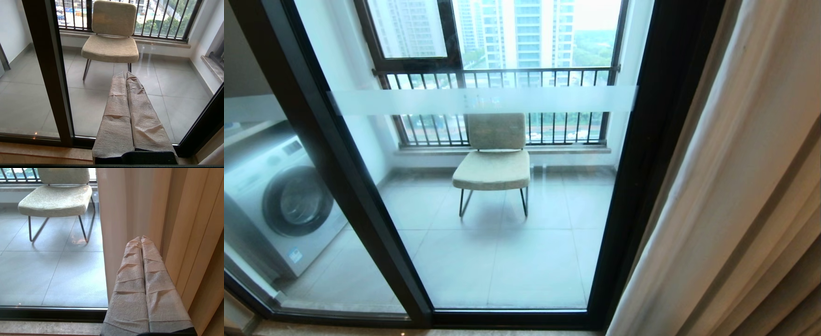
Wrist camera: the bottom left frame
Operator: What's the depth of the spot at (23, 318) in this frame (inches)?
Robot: About 48.8 inches.
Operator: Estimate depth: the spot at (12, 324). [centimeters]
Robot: About 121.4 centimeters.
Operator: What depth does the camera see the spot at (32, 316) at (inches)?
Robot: About 48.5 inches.
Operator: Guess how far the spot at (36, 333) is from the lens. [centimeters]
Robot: About 116.0 centimeters.
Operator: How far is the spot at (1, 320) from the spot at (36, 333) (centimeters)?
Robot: About 26.3 centimeters.
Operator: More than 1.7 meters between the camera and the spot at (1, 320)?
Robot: No.
